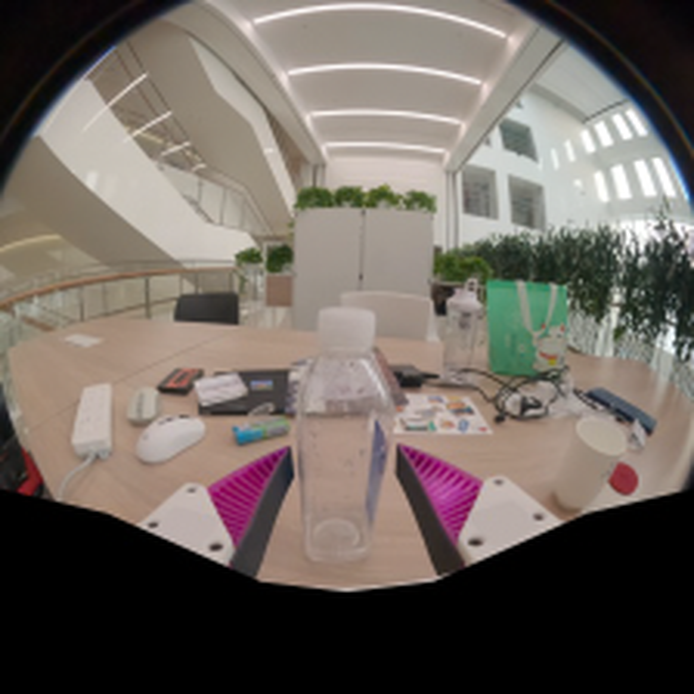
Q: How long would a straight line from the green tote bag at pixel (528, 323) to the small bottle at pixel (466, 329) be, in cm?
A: around 18.8cm
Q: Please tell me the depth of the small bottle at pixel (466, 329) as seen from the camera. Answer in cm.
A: around 61.0cm
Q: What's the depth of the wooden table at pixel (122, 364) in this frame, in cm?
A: around 56.8cm
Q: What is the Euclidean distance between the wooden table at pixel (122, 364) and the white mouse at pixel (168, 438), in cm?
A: around 51.1cm
